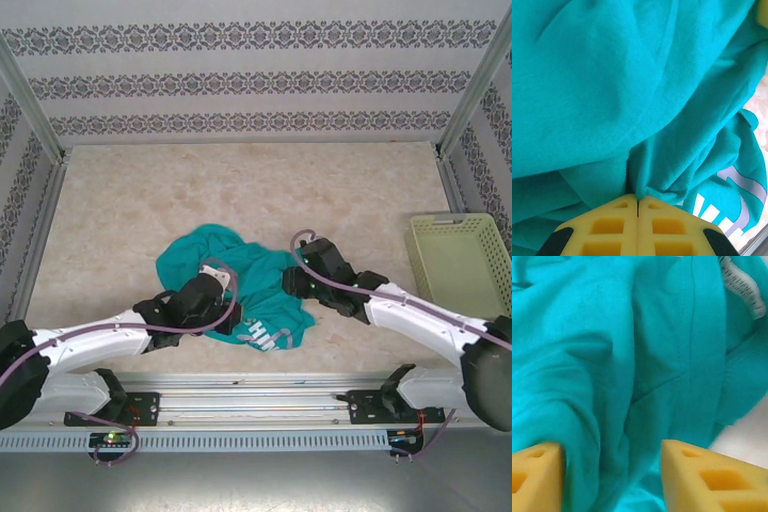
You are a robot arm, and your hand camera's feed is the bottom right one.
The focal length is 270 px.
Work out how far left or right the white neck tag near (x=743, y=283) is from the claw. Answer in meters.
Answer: Approximately 0.07 meters to the right.
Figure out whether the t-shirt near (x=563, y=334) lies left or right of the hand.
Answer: Left, as far as I can tell.
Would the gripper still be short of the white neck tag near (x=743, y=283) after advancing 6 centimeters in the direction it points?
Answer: yes
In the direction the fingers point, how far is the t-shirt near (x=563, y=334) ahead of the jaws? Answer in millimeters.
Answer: That'd be 62 millimeters.
